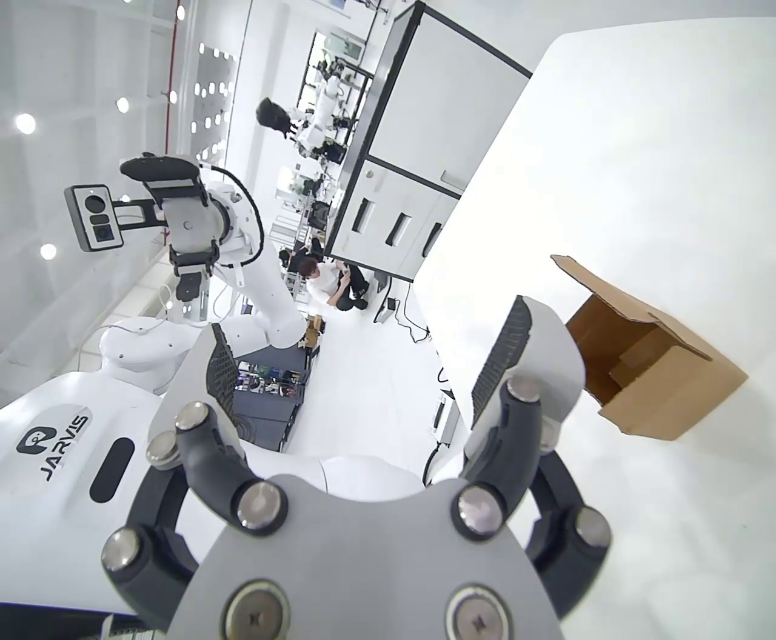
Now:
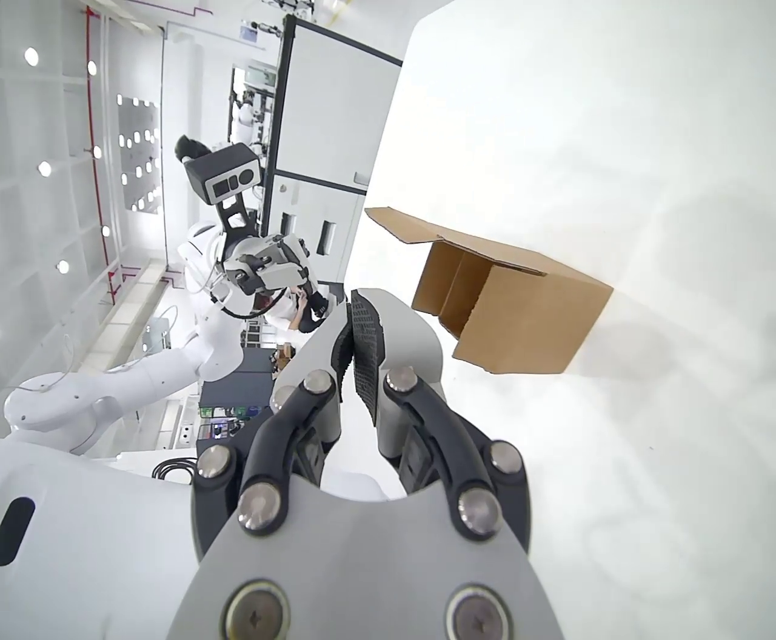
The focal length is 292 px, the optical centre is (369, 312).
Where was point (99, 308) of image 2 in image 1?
[150, 246]
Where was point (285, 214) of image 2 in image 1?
[365, 200]
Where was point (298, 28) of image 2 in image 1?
[424, 15]
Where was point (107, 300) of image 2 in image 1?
[159, 240]
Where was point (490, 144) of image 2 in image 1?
[632, 193]
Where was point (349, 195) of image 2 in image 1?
[434, 193]
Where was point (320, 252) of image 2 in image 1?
[388, 242]
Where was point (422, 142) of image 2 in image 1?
[543, 165]
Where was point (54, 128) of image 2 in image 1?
[136, 66]
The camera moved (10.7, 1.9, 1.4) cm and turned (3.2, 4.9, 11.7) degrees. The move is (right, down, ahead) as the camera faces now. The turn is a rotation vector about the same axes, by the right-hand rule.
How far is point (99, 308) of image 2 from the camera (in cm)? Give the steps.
In image 1: (150, 246)
Lens distortion: small
Without the rotation = (150, 246) rotated by (-3.2, -4.9, -11.7) degrees = (102, 310)
Disparity in x = 102 − 99 = 3 px, too small to triangulate
Estimated depth ≈ 548.8 cm
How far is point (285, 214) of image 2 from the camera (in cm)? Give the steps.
In image 1: (365, 200)
Lens distortion: small
Without the rotation = (365, 200) rotated by (-3.2, -4.9, -11.7) degrees = (320, 223)
Disparity in x = 320 − 285 = 35 px
Pixels from centre = 320 − 369 = -49 px
Depth = (focal length × move right − pixels from centre × move ahead) / disparity = (292 × 10.7 − (-49) × 1.4) / 35 = (3124.4 − (-68.6)) / 35 = 3193 / 35 = 91.2 cm
